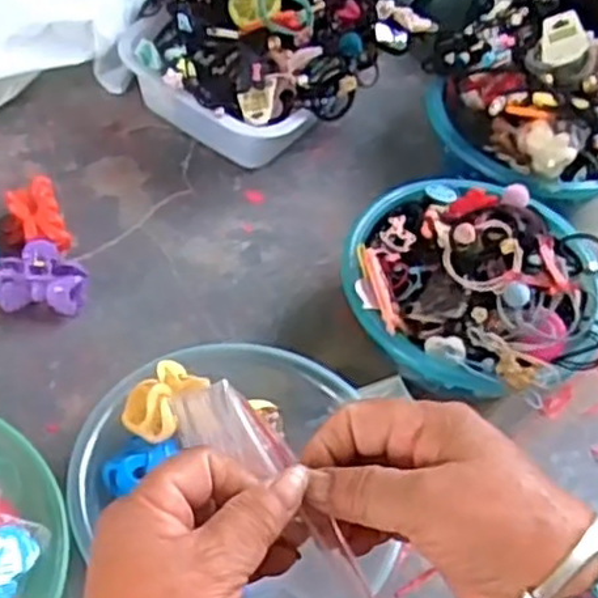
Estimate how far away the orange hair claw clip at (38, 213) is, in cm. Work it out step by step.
Endpoints: (36, 175), (63, 253)
Physical size ≈ 7.7 cm
Size in the image = √((63 − 36)² + (253 − 175)²) = 83 px
Focal length ≈ 860 px
Depth = focal length × physical size ÷ size in the image = 860 × 7.7 ÷ 83 = 79.8 cm
